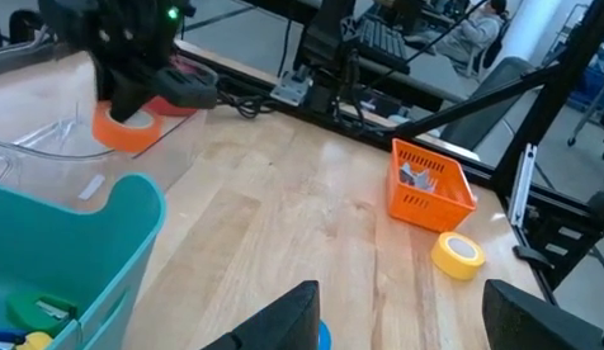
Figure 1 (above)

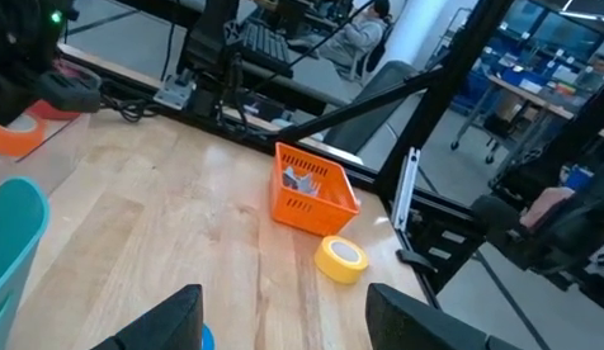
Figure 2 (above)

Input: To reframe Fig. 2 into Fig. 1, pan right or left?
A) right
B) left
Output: B
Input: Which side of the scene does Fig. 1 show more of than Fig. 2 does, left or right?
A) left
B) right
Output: A
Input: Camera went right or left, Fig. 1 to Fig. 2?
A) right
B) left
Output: A
